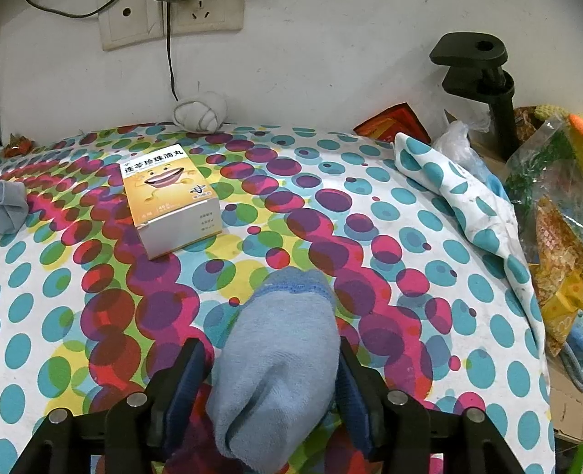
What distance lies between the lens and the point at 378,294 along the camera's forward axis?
151mm

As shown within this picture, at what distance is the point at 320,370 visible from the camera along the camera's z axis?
7.5 centimetres

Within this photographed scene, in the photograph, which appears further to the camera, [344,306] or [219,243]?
[219,243]

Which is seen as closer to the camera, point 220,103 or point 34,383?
point 34,383

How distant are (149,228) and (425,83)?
31.4 cm

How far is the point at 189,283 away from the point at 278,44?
256 millimetres

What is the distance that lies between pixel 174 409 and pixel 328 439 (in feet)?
0.218

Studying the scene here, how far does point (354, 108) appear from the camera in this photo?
0.295 m

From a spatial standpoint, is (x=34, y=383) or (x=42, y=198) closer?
(x=34, y=383)

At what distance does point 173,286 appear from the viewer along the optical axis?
14.3 cm

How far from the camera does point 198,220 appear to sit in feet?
0.519

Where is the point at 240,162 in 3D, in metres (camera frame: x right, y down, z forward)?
(-0.044, -0.066, 0.241)

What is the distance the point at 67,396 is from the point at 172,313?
0.242ft

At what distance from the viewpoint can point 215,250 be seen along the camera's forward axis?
16.4cm

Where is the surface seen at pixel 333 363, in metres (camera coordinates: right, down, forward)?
(0.014, 0.040, 0.083)

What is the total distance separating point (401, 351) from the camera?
12.6 cm

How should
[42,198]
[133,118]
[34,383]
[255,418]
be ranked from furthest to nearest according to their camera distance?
[133,118]
[42,198]
[34,383]
[255,418]

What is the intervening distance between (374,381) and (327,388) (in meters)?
0.017

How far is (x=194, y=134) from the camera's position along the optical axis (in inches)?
11.22

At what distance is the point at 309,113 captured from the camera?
30.2 centimetres

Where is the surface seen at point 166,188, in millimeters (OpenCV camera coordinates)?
(-75, -31, 159)

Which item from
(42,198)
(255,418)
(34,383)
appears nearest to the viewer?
(255,418)

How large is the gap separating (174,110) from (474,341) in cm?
33.2
